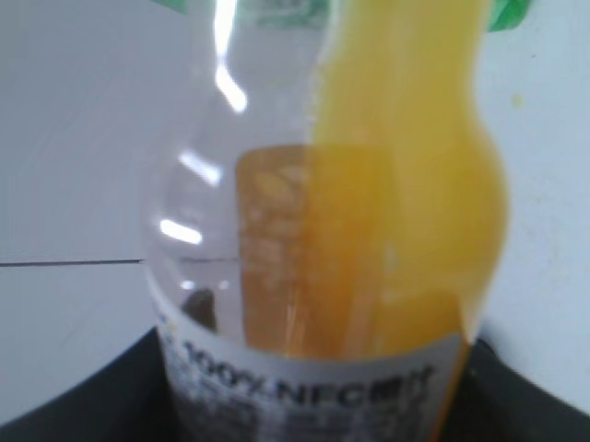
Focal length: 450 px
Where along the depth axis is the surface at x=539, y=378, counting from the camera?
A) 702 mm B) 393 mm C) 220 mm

C)

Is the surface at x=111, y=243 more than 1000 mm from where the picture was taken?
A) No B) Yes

A)

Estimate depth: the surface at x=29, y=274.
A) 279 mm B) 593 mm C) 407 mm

C)

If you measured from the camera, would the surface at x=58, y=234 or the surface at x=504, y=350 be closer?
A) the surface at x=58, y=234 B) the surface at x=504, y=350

B)

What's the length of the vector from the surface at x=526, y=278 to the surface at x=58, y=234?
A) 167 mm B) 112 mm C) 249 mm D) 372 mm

D)

